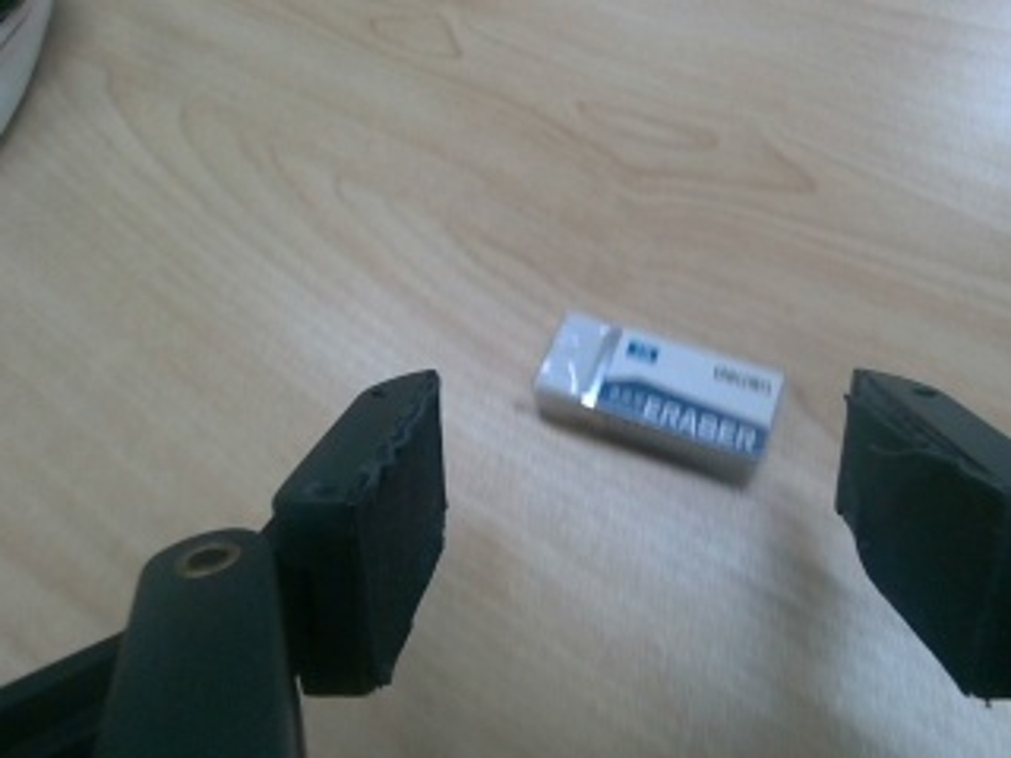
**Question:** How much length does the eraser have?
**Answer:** ~0.043 m.

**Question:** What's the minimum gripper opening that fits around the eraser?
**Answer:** ~0.020 m.

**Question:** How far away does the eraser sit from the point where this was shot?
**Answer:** ~0.127 m.

